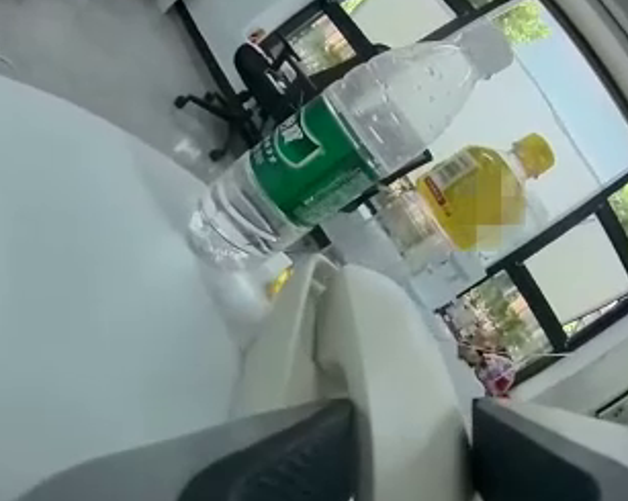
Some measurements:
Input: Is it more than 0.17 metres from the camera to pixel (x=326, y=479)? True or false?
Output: false
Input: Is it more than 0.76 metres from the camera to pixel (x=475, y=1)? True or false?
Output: true
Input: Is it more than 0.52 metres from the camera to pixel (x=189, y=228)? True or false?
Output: false
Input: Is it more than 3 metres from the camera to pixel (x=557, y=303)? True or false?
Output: false
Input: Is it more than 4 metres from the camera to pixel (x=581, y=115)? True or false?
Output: false
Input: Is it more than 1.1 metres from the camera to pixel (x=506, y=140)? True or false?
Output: true
